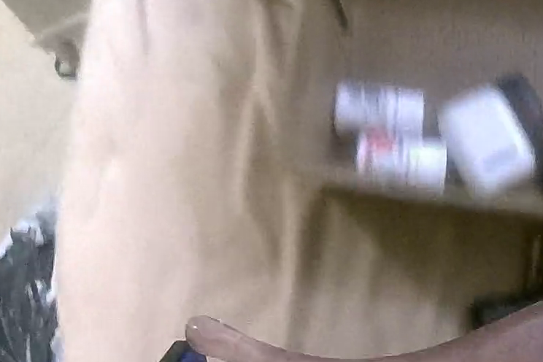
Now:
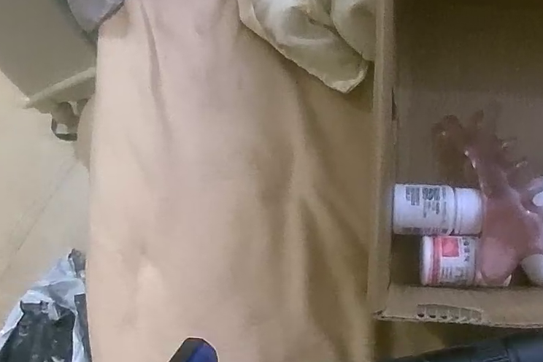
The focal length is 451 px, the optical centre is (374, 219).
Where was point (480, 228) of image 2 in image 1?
[418, 130]
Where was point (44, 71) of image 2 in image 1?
[50, 9]
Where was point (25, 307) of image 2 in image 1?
[14, 235]
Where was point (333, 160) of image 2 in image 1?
[289, 67]
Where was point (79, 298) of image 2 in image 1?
hidden
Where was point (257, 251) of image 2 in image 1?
[210, 144]
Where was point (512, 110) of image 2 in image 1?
[462, 27]
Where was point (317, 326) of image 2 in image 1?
[254, 213]
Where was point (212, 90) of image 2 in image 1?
[190, 8]
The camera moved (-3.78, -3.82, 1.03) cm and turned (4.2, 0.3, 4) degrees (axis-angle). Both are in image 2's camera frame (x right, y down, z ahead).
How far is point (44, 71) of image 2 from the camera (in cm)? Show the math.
Match in image 1: (50, 9)
Lens distortion: too large to triangulate
Depth by eye ≈ 70.5 cm
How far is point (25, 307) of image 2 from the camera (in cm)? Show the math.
Match in image 1: (14, 235)
Lens distortion: too large to triangulate
Depth by eye ≈ 63.3 cm
